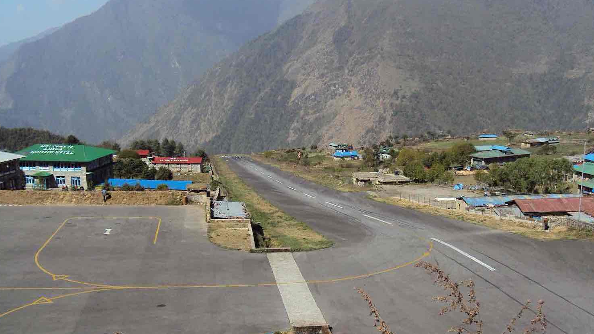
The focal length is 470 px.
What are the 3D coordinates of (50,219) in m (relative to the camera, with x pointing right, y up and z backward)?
(-18.07, -3.87, -34.94)

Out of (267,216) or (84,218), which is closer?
(84,218)

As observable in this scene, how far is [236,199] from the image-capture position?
5699cm

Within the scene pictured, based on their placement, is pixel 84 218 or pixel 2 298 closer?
pixel 2 298

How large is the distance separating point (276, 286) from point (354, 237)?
1263cm

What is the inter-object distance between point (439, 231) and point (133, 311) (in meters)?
24.4

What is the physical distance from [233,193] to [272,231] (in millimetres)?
25272

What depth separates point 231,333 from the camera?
723 inches

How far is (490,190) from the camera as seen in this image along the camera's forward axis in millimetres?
62785

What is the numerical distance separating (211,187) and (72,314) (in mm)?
40924

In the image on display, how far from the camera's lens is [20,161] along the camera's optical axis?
59.0 metres

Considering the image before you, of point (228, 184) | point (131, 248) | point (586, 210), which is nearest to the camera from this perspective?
point (131, 248)

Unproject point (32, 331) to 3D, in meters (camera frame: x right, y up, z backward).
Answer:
(-10.02, -6.23, -18.05)

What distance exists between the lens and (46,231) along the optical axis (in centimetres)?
3187

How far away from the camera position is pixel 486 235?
34563 millimetres

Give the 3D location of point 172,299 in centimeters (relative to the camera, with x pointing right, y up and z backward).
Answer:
(-557, -594, -2126)

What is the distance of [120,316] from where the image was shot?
19.4 meters

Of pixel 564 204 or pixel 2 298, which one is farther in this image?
pixel 564 204

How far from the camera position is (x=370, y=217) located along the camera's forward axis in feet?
143

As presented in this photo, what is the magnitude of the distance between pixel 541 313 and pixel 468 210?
39.5 metres

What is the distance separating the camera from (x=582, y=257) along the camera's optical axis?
28.5m

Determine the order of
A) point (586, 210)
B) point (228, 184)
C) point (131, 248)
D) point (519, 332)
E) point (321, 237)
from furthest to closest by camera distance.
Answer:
point (228, 184) → point (586, 210) → point (321, 237) → point (131, 248) → point (519, 332)

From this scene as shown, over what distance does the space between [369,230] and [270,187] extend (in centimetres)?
3513
